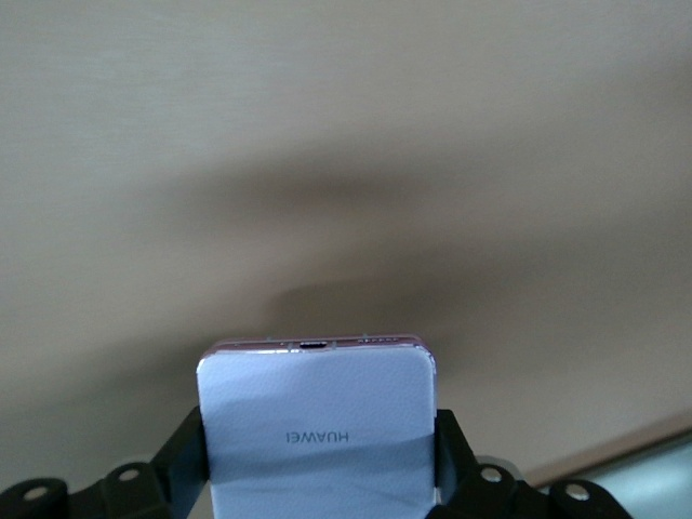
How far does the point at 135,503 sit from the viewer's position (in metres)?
0.095

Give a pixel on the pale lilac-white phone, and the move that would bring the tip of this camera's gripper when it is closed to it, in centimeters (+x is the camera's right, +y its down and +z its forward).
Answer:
(315, 427), offset (0.0, -1.2, -3.5)

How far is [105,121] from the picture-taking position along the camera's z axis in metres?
0.168

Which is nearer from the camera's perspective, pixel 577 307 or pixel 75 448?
pixel 75 448

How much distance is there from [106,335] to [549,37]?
0.812ft

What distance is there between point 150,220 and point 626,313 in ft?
0.863

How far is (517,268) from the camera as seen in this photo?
0.224m

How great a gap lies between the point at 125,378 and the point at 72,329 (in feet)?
0.110

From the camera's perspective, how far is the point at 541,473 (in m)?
0.270

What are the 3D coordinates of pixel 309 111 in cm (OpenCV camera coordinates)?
(-1.7, -6.6, 18.2)

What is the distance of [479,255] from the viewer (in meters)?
0.218

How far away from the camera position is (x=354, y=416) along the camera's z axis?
128 mm

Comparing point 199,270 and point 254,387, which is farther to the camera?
point 199,270

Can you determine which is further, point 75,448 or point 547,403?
point 547,403

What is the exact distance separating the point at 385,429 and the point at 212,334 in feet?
0.356

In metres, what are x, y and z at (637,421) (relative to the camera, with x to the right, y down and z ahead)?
(0.189, 0.103, 0.272)

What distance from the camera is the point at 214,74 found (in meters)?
0.171

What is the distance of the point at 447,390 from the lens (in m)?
0.238
